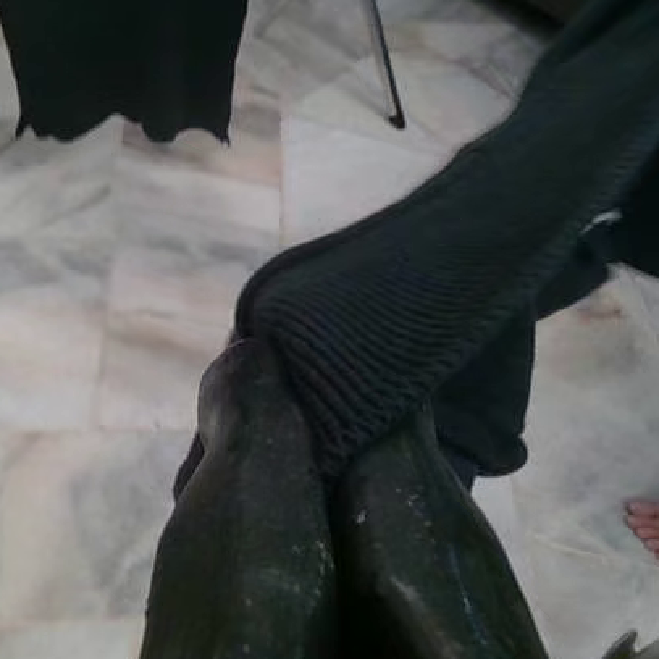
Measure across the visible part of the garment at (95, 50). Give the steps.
Real size ≈ 31.8 cm
Edge pixels: (10, 50), (236, 50)
Size in pixels = 236 - 10 = 226 px
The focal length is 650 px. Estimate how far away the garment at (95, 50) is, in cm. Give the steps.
Distance from the camera = focal length × real size / size in pixels = 650 × 31.8 / 226 = 91.5 cm
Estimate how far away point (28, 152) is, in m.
1.125
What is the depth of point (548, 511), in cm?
87.0
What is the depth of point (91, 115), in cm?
102.7
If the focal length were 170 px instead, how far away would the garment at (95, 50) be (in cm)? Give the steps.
Distance from the camera = focal length × real size / size in pixels = 170 × 31.8 / 226 = 23.9 cm
